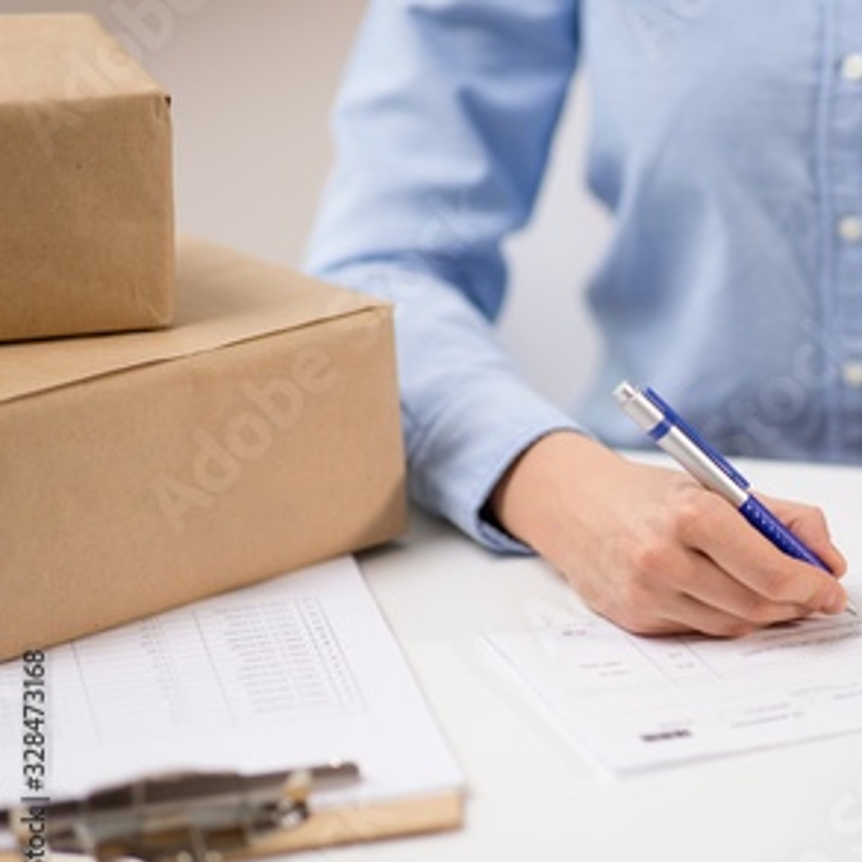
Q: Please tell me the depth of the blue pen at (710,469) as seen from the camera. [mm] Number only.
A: 936
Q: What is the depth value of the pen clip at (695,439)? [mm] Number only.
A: 934
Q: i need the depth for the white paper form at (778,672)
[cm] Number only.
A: 90.9
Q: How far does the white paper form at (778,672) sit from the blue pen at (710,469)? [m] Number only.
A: 0.089
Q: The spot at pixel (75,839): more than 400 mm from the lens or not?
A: Yes.
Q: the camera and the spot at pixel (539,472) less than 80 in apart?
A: Yes.
